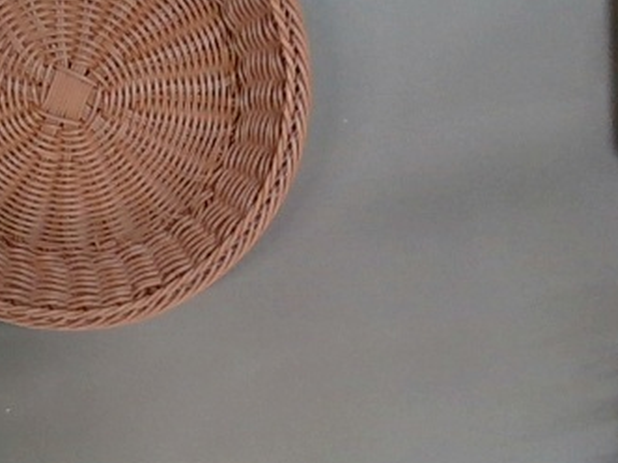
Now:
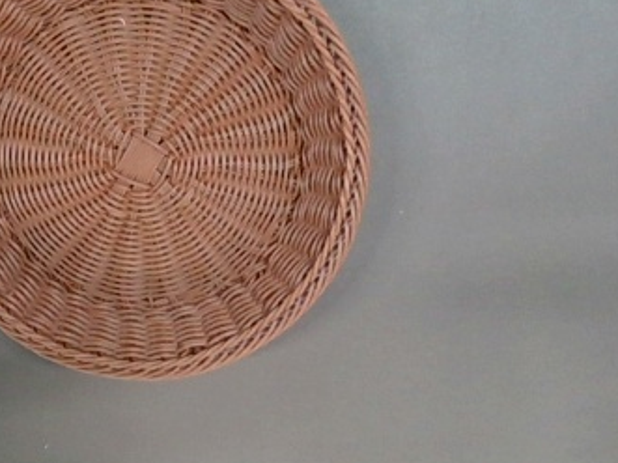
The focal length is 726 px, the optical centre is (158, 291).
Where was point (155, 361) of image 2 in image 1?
[111, 306]
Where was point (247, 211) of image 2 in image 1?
[187, 138]
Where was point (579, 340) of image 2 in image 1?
[532, 231]
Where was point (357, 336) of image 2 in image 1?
[314, 255]
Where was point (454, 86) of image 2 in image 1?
out of view
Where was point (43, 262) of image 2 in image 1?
out of view
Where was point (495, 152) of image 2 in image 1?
[435, 47]
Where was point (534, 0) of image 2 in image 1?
out of view
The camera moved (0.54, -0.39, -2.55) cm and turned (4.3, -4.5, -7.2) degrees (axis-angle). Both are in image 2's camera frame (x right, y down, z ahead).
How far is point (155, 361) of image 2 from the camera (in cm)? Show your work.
Match in image 1: (111, 306)
Lens distortion: small
Corrected for the turn = (111, 306) rotated by (-4.3, 4.5, 7.2) degrees = (163, 358)
Shift in x = 163 - 155 = 8 px, too small to triangulate
Depth by eye: about 50.3 cm
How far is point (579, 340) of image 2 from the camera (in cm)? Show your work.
Match in image 1: (532, 231)
Lens distortion: small
Corrected for the turn = (532, 231) rotated by (-4.3, 4.5, 7.2) degrees = (608, 337)
Shift in x = 608 - 579 = 29 px
Pixels from centre = 608 - 158 = 450 px
Depth = (focal length * move right - pixels from centre * move ahead) / shift = (726 * 0.54 - 450 * (-2.55)) / 29 = (392.04 - (-1147.5)) / 29 = 1539.54 / 29 = 53.1 cm
